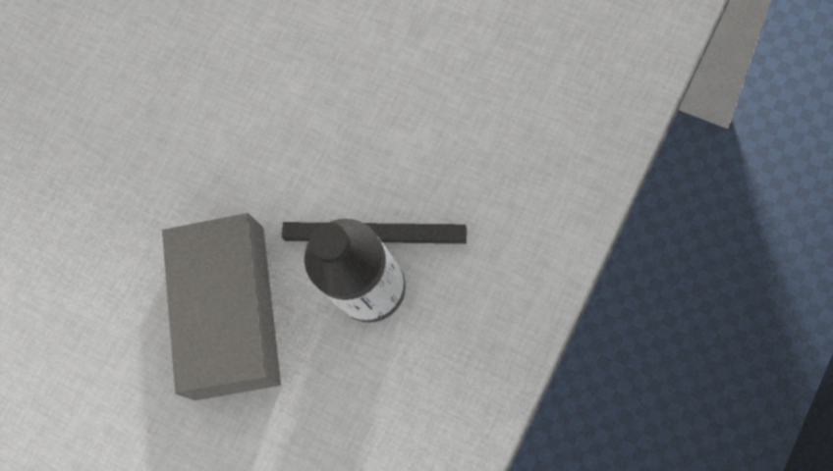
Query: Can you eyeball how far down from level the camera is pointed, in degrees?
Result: 72
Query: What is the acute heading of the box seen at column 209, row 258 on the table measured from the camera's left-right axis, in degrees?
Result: 81
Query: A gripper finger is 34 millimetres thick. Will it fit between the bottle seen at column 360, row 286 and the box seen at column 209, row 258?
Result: Yes
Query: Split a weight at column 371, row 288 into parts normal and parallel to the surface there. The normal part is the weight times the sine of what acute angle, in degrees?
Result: 1
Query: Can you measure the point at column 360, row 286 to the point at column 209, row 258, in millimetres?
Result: 177
